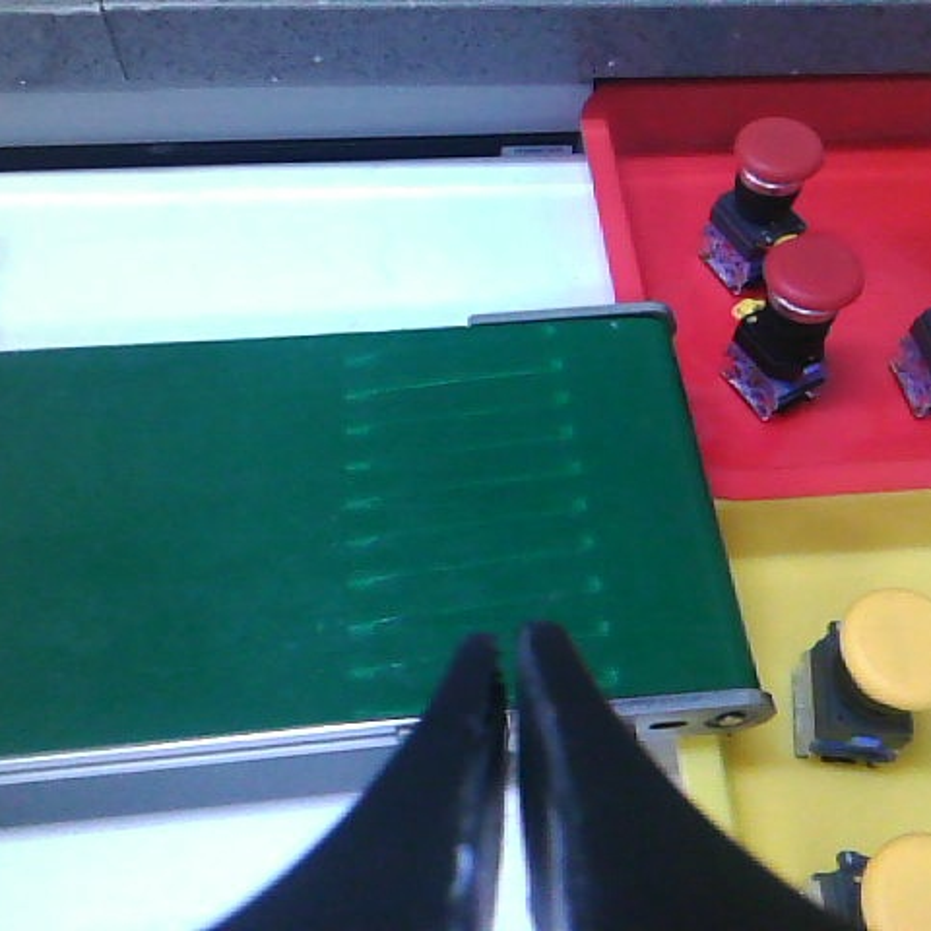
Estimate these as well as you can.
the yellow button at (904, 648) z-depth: 285 mm
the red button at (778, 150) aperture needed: 36 mm
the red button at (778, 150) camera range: 409 mm
